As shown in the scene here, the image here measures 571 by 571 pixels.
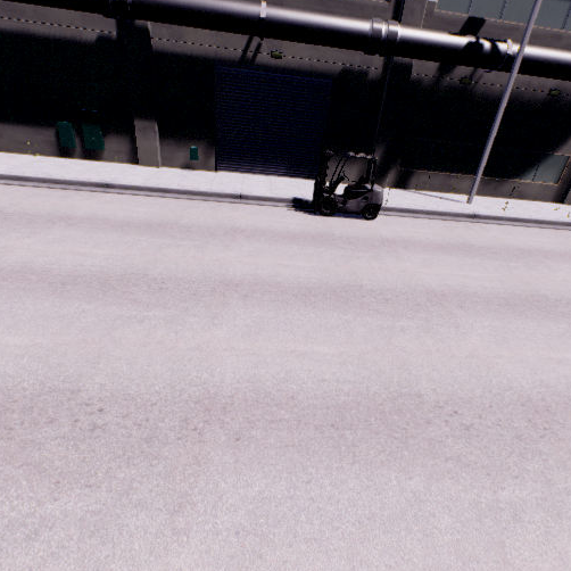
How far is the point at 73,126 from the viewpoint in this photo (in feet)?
55.3

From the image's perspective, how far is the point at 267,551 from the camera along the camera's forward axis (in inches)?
132

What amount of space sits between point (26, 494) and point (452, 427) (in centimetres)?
521

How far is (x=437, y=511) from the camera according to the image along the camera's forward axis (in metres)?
3.85

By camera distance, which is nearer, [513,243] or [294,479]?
[294,479]

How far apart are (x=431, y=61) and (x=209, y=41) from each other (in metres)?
9.58

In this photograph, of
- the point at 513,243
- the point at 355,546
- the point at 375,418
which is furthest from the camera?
the point at 513,243

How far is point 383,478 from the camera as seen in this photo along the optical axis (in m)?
4.17

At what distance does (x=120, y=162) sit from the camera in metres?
17.6

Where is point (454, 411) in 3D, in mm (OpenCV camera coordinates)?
(2546, 1904, 5280)

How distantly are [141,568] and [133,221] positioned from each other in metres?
10.0

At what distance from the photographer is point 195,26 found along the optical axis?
14611 mm

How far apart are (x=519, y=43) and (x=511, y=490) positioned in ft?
59.6

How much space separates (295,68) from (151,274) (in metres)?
12.6

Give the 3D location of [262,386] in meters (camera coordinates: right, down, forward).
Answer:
(-0.35, 1.54, 5.42)

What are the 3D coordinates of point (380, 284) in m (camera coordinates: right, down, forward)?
(2.38, 0.02, 9.03)

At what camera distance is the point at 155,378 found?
212 inches

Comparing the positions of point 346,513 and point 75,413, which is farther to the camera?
point 75,413

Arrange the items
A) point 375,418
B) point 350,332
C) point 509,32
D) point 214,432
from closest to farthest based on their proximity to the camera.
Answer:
point 214,432 → point 375,418 → point 350,332 → point 509,32

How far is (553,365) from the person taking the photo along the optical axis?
6.56m

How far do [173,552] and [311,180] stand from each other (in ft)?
57.1

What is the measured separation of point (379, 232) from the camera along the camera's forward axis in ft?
42.3

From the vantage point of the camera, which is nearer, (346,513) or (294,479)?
(346,513)
